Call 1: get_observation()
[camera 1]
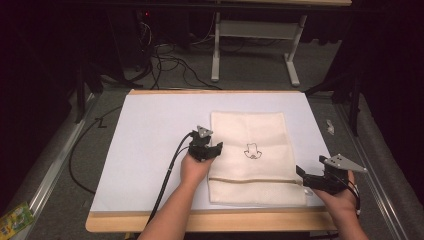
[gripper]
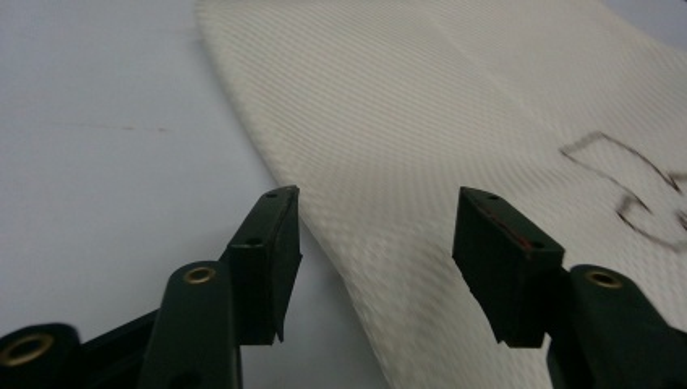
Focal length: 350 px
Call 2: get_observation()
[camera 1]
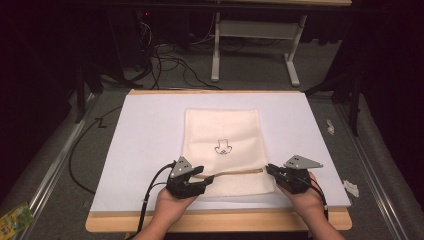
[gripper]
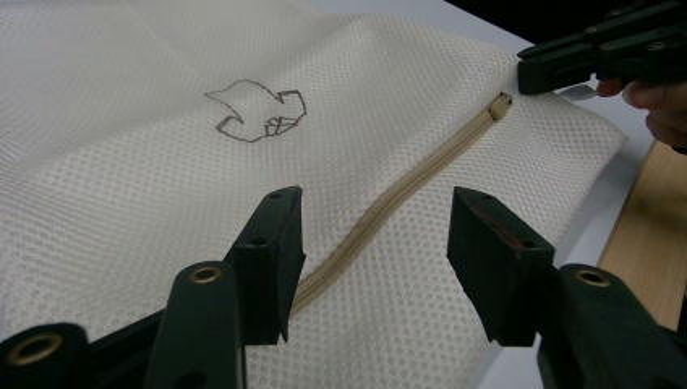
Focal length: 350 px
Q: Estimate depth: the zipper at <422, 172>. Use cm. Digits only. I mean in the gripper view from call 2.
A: 19.9
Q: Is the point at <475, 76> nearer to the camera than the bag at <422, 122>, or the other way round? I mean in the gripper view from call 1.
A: bag at <422, 122>
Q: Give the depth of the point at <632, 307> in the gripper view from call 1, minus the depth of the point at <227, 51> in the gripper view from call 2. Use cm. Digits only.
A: -22.6
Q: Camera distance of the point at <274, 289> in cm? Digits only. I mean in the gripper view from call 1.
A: 7.4
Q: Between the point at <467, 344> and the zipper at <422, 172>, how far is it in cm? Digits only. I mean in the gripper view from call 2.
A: 9.4
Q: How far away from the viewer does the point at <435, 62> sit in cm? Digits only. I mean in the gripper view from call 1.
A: 20.7
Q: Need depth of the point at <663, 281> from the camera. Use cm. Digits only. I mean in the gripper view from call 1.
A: 13.7
